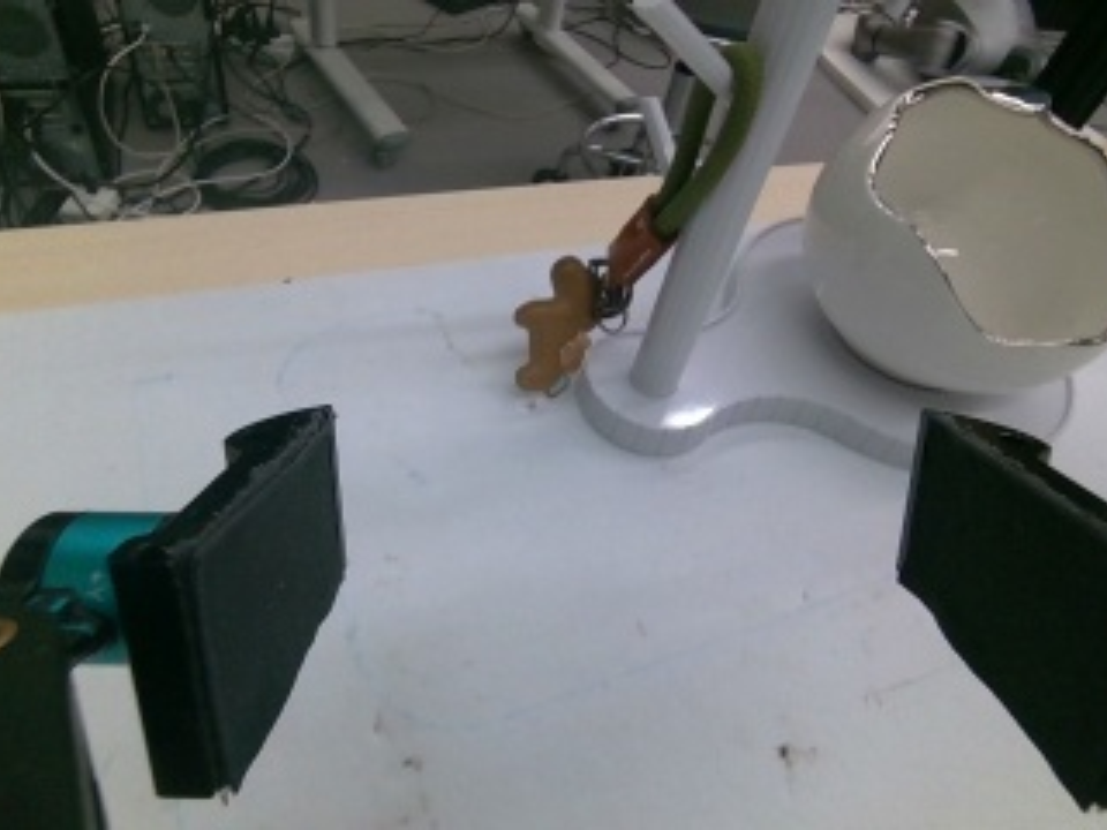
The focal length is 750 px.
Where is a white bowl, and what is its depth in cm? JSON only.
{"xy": [984, 250], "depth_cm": 35.0}
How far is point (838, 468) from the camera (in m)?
0.31
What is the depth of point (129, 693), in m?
0.21
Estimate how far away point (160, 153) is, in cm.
140.3
